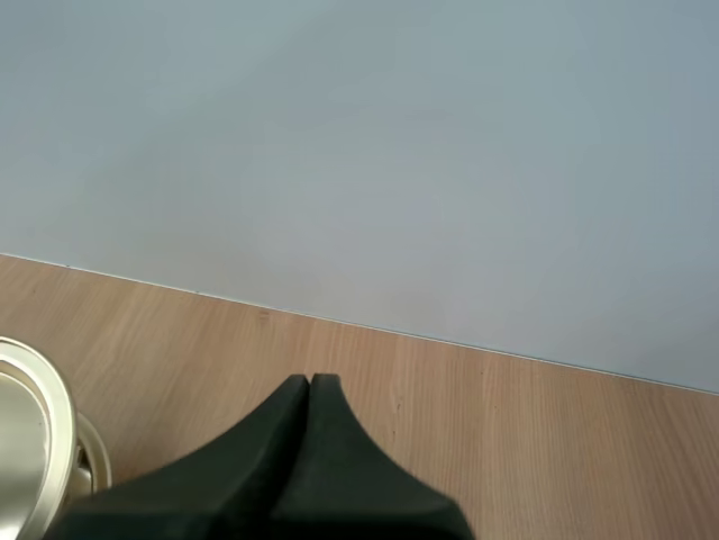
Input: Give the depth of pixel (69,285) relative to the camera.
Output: 0.428 m
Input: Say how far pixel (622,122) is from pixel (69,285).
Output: 0.483 m
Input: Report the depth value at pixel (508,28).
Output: 0.207 m
